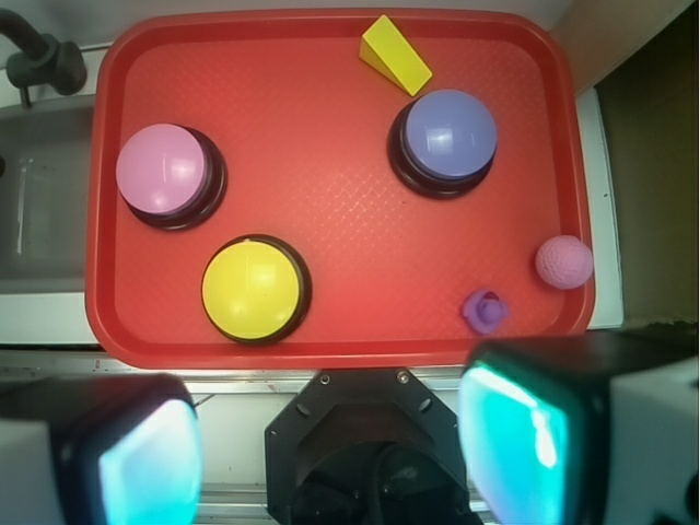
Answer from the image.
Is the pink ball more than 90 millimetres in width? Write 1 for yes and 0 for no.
0
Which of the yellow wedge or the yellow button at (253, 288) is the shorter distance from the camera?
Looks like the yellow button.
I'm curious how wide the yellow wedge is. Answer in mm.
Looks like 36 millimetres.
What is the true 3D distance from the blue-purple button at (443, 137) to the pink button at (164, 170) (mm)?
I get 211 millimetres.
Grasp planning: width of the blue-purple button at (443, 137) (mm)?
Somewhere near 73 millimetres.
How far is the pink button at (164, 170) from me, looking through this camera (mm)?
Roughly 268 millimetres from the viewpoint.
